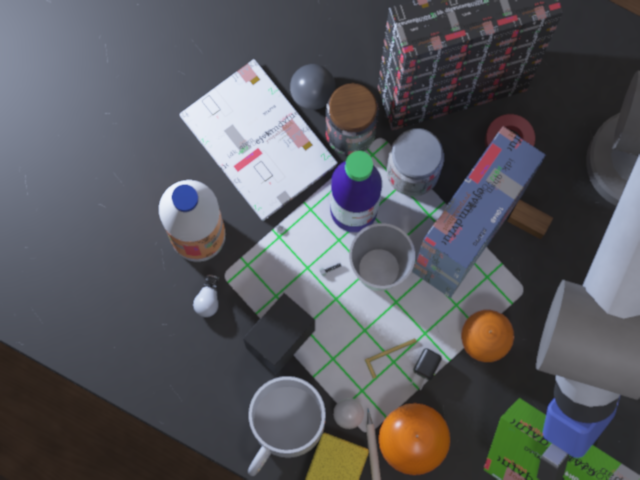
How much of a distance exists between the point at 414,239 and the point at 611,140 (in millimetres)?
274

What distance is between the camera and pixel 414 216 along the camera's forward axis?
1953 mm

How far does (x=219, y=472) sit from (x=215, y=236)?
3.164ft

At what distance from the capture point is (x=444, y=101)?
1.913 metres

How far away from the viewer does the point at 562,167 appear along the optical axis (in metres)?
1.967

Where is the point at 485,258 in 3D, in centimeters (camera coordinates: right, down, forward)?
(20.6, 2.3, 194.3)

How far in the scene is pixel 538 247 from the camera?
1947 millimetres

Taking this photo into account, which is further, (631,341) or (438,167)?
(438,167)

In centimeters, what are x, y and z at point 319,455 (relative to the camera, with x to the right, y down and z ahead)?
(-0.1, 25.8, 186.5)

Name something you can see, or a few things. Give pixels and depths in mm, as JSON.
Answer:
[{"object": "book", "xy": [258, 140], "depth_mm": 1960}, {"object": "box", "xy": [460, 54], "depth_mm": 1736}]

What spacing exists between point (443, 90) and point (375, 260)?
0.231m

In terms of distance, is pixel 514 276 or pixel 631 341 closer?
pixel 631 341

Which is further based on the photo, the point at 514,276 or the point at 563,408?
the point at 514,276

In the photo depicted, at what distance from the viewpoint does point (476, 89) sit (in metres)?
1.904

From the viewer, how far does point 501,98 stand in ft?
6.509

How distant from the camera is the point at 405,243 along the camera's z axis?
6.136ft

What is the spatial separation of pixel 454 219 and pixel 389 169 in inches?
7.69

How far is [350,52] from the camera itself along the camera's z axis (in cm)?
199.6
